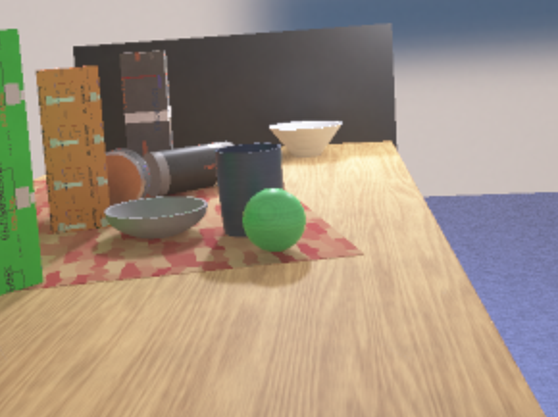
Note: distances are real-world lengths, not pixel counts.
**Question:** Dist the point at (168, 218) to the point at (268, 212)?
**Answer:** roughly 5.5 inches

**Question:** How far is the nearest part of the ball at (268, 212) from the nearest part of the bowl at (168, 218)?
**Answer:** roughly 3.2 inches

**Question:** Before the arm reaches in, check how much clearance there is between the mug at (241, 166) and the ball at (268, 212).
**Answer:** roughly 1.1 inches

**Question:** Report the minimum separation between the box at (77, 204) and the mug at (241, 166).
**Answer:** roughly 6.1 inches

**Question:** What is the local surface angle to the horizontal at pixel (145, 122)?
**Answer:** roughly 90 deg

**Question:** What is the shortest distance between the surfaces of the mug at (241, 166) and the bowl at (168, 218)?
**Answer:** roughly 0.7 inches

